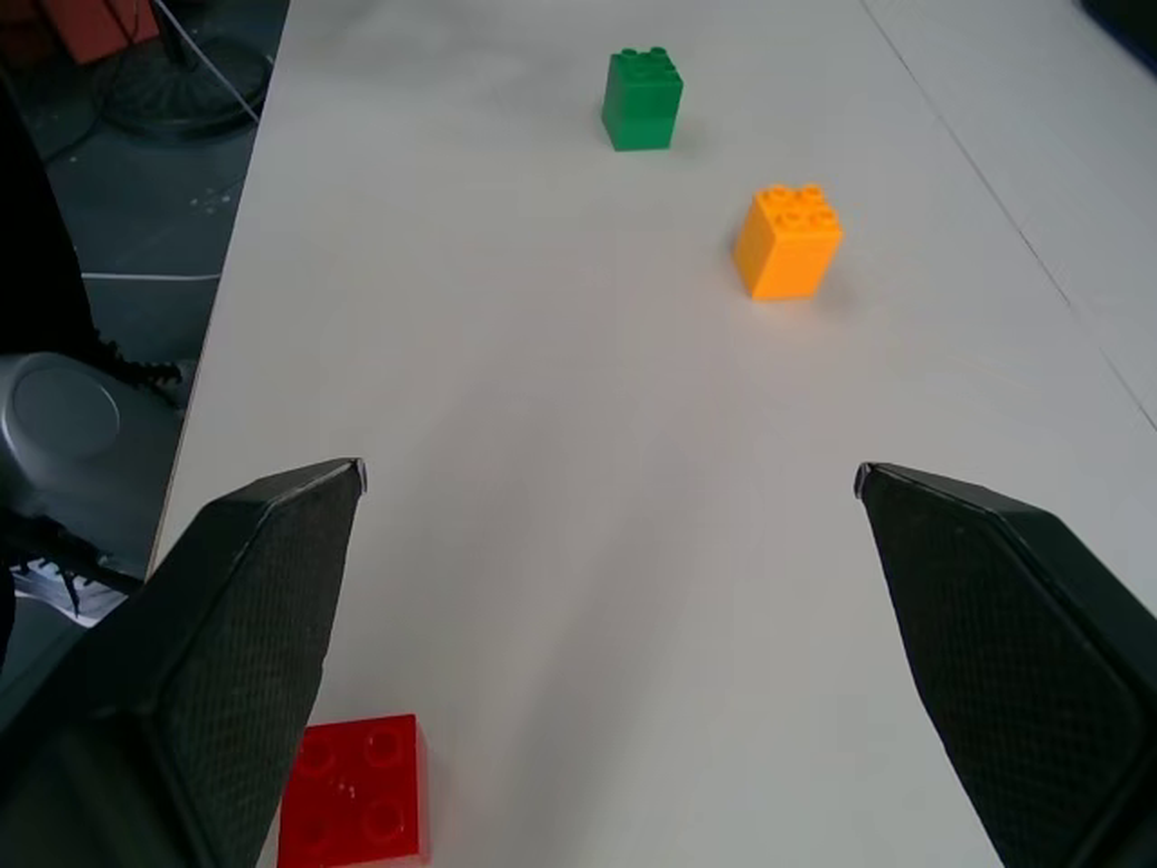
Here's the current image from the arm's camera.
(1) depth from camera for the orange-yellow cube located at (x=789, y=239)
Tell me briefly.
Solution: Somewhere near 11.4 inches.
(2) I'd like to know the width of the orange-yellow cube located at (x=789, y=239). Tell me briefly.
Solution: roughly 1.8 inches
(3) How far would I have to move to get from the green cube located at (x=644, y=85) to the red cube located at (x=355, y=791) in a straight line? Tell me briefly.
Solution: Roughly 13.1 inches in a straight line.
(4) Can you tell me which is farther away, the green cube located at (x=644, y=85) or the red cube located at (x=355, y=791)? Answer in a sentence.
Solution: The farther one is the green cube.
